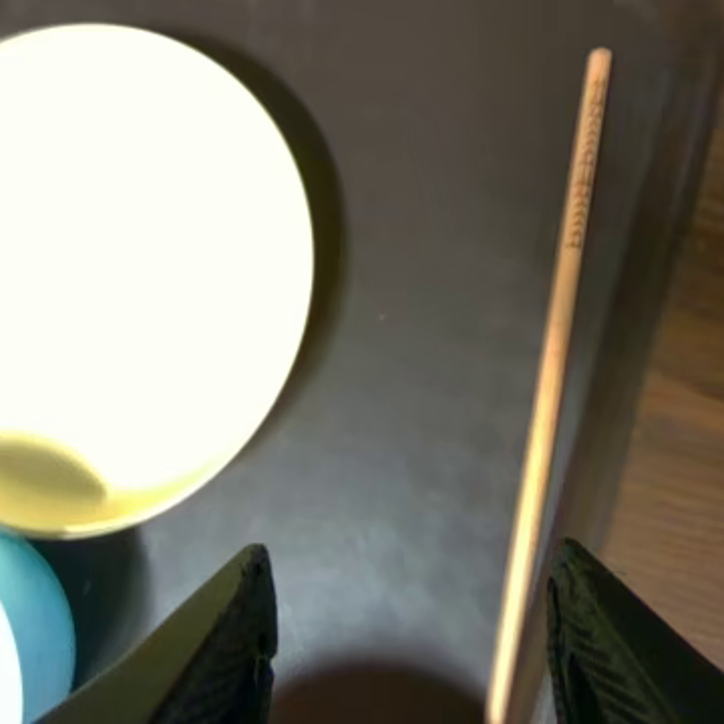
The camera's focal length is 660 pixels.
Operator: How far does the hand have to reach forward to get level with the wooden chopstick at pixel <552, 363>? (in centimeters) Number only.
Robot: 13.1
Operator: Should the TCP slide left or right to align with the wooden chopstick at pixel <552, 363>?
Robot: right
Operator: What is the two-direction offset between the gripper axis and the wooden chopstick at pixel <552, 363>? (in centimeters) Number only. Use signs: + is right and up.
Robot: (5.2, -2.3)
